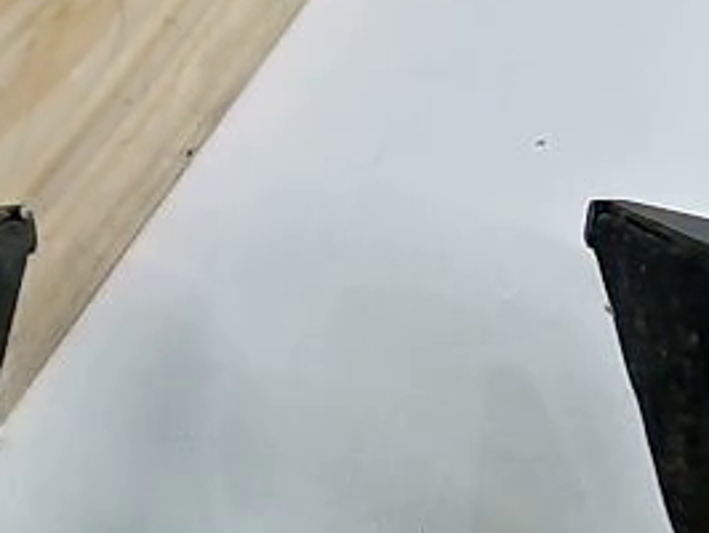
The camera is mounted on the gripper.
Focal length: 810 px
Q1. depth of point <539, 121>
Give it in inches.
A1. About 5.6 inches

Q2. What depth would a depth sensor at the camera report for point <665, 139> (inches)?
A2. About 5.3 inches

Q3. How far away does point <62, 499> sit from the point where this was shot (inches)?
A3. About 5.0 inches

